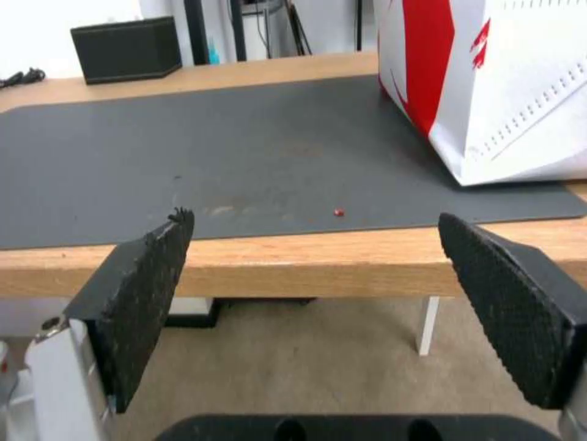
<question>Could you tell me how far apart the spot at (294, 307) and the spot at (136, 208) really are? Answer in a sentence.</question>
<answer>The distance from the spot at (294, 307) to the spot at (136, 208) is 40.2 inches.</answer>
<question>Please verify whether the lens is less than 1.8 inches from the spot at (71, 315). (Y/N)</question>
<answer>N</answer>
<question>What is the range offset of the spot at (230, 331) behind the spot at (193, 79)? Answer in a sentence.</question>
<answer>The spot at (230, 331) is farther from the camera than the spot at (193, 79) by 20.6 inches.</answer>
<question>Now determine: the spot at (436, 166) or the spot at (294, 307), which is farther from the camera? Answer in a sentence.</question>
<answer>Depth comparison of the spot at (436, 166) and the spot at (294, 307): the farther is the spot at (294, 307).</answer>
<question>Please compare the spot at (136, 208) and the spot at (203, 275) and say which is nearer to the camera. Answer in a sentence.</question>
<answer>The nearer to the camera, of the spot at (136, 208) and the spot at (203, 275), is the spot at (203, 275).</answer>
<question>I want to know how far the spot at (193, 79) is from the spot at (71, 315). Answer in a sentence.</question>
<answer>In the real scene, the spot at (193, 79) and the spot at (71, 315) are separated by 26.3 inches, point to point.</answer>
